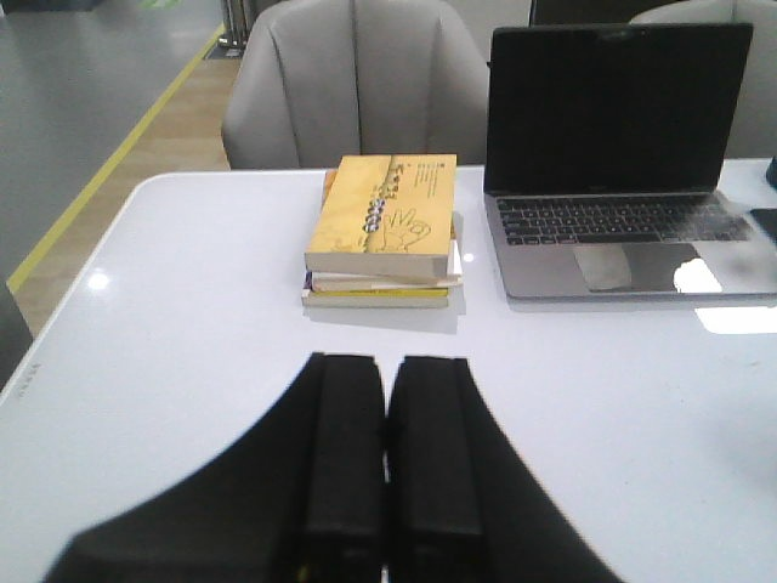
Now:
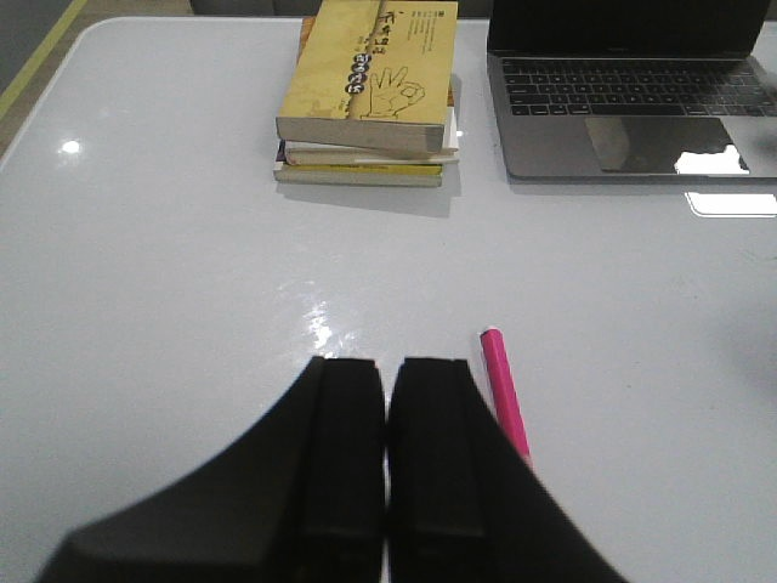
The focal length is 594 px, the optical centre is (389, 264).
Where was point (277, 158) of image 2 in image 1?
[304, 286]
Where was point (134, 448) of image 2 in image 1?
hidden
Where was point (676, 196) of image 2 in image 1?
[660, 311]
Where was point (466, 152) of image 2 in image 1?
[469, 277]
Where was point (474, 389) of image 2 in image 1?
on the gripper
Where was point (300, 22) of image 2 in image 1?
[323, 174]
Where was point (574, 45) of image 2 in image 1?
[559, 186]
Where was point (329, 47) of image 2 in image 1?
[349, 194]
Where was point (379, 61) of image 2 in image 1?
[391, 204]
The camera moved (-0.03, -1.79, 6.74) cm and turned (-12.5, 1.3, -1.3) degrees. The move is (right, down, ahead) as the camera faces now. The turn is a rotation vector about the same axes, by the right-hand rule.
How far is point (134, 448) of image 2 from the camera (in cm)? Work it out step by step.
Same point in image 1: hidden, so can't triangulate
Depth by eye ~ 38.6 cm
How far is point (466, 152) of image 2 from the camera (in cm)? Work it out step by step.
Same point in image 1: (469, 277)
Lens distortion: small
With the camera's turn undone = (469, 277) rotated by (12.5, -1.3, 1.3) degrees = (458, 148)
Disparity in x = 458 - 466 = -8 px, too small to triangulate
Depth by eye ~ 58.1 cm
